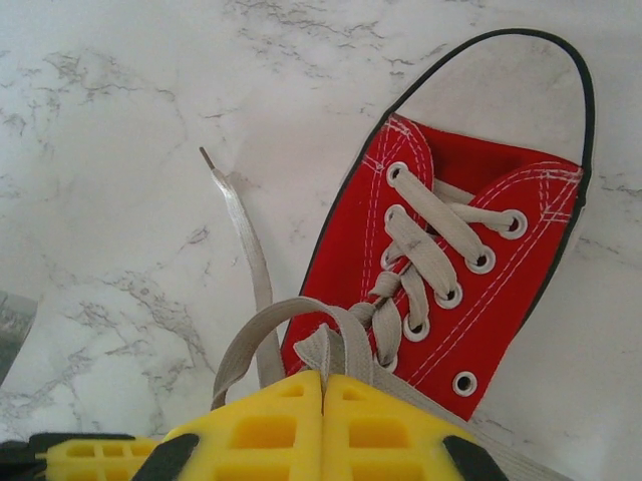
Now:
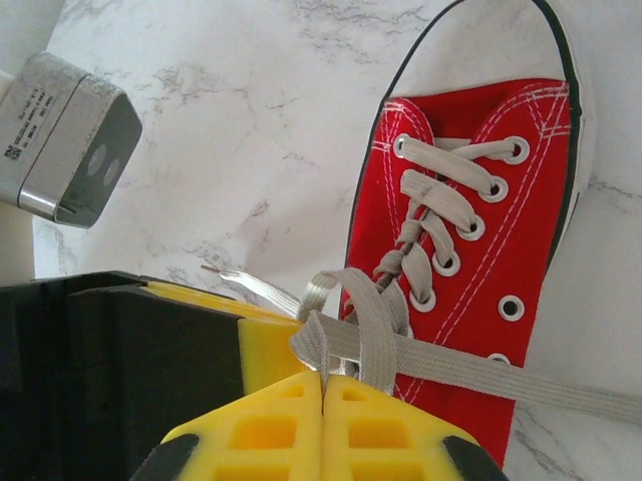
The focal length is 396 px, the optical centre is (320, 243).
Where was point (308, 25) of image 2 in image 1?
[246, 24]
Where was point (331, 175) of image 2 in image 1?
[283, 202]
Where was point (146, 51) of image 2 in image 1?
[30, 26]
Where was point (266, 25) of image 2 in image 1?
[193, 17]
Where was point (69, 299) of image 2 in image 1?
moved
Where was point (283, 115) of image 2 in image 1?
[221, 127]
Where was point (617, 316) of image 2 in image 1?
[580, 358]
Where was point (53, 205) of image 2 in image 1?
moved
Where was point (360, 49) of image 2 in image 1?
[310, 60]
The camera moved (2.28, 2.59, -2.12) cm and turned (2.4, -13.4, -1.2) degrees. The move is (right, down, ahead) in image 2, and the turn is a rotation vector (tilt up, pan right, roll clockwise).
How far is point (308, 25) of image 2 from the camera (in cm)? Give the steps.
Same point in image 1: (246, 24)
Lens distortion: small
Corrected for the turn = (246, 24) rotated by (-2.4, 13.4, 1.2) degrees = (344, 48)
Shift in x = 344 - 308 = 36 px
Pixels from centre = 344 - 320 = 24 px
Depth = (focal length * move right - pixels from centre * move ahead) / shift = (396 * 2.28 - 24 * (-2.12)) / 36 = (902.88 - (-50.88)) / 36 = 953.76 / 36 = 26.5 cm
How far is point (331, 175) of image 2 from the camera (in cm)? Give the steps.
Same point in image 1: (283, 202)
Lens distortion: small
Corrected for the turn = (283, 202) rotated by (-2.4, 13.4, 1.2) degrees = (377, 219)
Shift in x = 377 - 331 = 46 px
Pixels from centre = 377 - 320 = 57 px
Depth = (focal length * move right - pixels from centre * move ahead) / shift = (396 * 2.28 - 57 * (-2.12)) / 46 = (902.88 - (-120.84)) / 46 = 1023.72 / 46 = 22.3 cm
